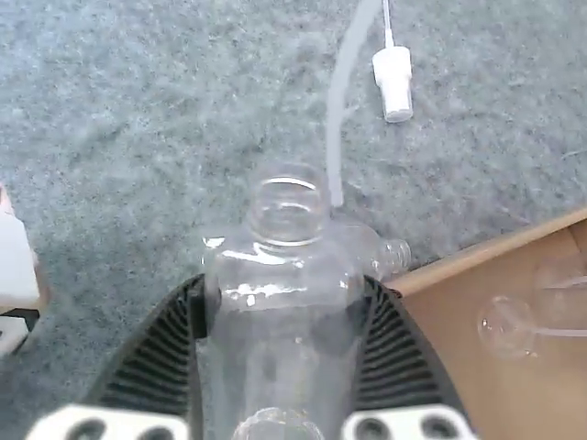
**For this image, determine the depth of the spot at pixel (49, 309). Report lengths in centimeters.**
Approx. 20.9 cm.

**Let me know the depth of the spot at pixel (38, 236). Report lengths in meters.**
Approx. 0.214 m.

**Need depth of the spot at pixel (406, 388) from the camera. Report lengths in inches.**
Approx. 3.4 in.

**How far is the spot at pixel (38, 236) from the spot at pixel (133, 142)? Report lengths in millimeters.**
Approx. 69 mm.

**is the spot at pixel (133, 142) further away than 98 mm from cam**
Yes.

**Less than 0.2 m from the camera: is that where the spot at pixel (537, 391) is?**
No.

